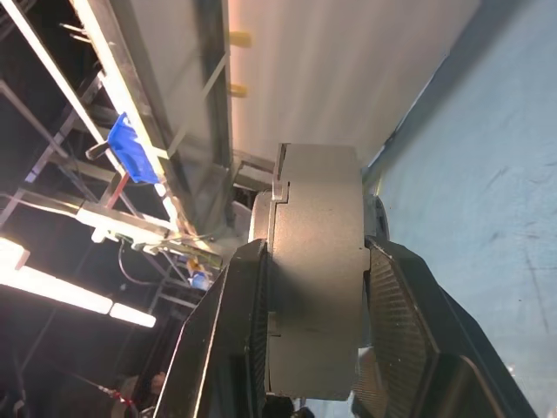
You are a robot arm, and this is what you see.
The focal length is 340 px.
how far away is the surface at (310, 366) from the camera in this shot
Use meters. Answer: Somewhere near 0.097 meters.
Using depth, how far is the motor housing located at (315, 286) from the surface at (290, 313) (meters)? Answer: Approximately 0.010 meters.
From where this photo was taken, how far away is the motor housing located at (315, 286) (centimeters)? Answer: The camera is 9.2 centimeters from the motor housing located at (315, 286).
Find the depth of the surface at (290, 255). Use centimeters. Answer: 9.2 centimeters, roughly.
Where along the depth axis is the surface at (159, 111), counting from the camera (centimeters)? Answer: Maybe 48.4 centimeters.
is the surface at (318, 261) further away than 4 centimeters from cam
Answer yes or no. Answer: yes
